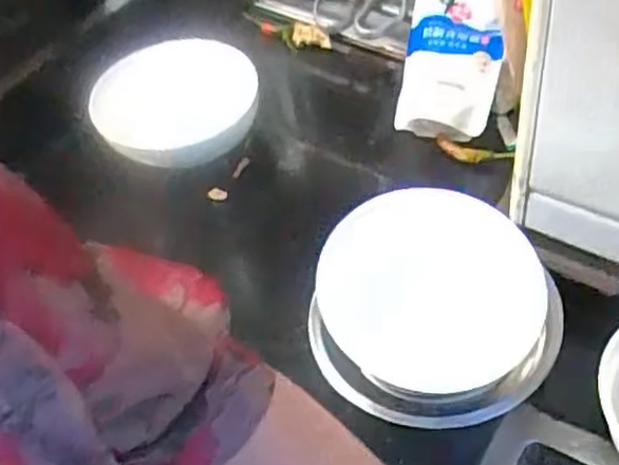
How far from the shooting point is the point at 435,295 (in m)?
0.54

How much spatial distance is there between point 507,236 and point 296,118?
20.69 inches

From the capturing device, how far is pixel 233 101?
0.74 metres

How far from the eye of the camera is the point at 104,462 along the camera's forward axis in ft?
1.06

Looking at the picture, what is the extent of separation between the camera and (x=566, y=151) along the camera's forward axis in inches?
20.62

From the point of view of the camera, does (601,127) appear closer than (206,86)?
Yes

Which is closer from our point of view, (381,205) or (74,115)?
(381,205)

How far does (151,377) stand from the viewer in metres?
0.33

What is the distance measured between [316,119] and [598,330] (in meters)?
0.51

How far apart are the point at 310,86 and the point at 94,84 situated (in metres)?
0.27

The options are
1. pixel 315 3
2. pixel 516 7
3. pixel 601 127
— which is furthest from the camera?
pixel 315 3

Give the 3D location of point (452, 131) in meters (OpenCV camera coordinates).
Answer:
(0.136, -0.095, 0.700)

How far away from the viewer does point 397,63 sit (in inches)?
32.32

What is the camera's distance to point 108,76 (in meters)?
0.78

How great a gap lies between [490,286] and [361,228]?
0.10 meters

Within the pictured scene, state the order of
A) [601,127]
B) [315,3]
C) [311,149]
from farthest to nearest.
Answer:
[311,149] → [315,3] → [601,127]

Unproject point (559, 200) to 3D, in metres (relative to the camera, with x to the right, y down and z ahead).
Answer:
(0.185, -0.024, 0.538)

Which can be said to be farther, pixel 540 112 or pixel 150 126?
pixel 150 126

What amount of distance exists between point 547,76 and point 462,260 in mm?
140

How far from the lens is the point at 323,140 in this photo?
97.6 centimetres

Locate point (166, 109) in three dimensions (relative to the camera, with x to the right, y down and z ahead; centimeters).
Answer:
(-13.3, -11.7, 76.1)

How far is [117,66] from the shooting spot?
777 mm

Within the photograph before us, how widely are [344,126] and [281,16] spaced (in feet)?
0.48
